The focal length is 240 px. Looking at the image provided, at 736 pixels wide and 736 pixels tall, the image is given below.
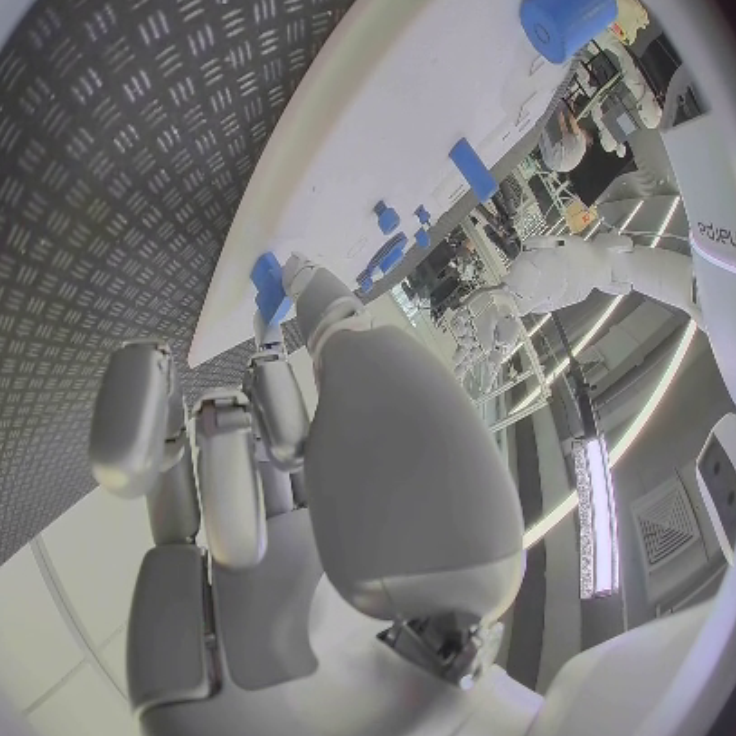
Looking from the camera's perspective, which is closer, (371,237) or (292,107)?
(292,107)

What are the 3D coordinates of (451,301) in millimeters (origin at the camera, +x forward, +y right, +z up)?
(2214, 786, 495)

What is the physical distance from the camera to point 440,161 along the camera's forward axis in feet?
0.478

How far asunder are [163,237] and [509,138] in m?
0.365

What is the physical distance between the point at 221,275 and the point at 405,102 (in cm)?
10.3

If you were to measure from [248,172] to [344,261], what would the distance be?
0.500 ft

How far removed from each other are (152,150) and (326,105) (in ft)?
0.178

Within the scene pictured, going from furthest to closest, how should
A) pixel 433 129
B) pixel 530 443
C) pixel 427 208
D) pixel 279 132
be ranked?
pixel 530 443 > pixel 427 208 > pixel 433 129 > pixel 279 132

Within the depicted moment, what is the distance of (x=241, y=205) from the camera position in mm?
82

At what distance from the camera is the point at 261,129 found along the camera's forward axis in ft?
0.206

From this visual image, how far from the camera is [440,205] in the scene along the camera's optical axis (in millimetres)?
299

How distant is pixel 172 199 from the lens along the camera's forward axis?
0.056m

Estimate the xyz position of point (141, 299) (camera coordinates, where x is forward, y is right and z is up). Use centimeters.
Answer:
(7.4, -9.5, 2.4)

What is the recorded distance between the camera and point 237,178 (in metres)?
0.072

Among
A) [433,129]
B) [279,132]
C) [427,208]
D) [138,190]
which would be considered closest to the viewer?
[138,190]

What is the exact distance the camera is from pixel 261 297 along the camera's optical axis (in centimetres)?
11.4

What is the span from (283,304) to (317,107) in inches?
2.84

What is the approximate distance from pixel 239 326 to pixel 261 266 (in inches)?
2.72

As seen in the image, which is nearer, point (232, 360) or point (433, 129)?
point (433, 129)

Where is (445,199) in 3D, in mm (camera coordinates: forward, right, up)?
(284, 105, 173)

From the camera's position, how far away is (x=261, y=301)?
11.5cm

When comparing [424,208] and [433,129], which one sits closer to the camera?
[433,129]

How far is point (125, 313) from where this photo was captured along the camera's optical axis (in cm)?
7.0
